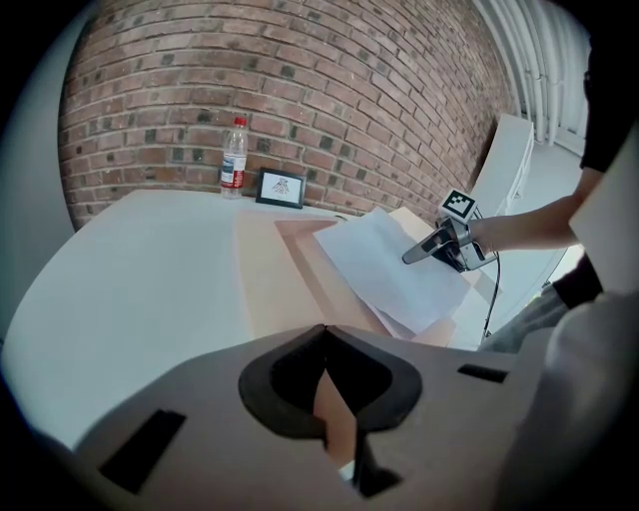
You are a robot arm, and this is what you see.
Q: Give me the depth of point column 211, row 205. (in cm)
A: 33.9 cm
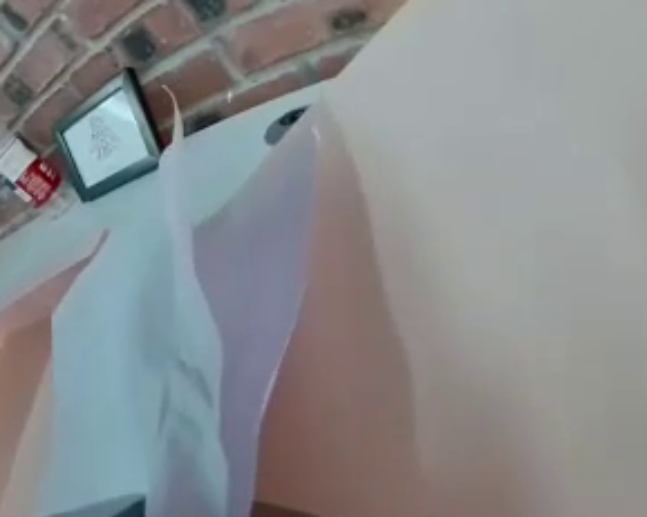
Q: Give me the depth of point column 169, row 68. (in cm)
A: 32.6 cm
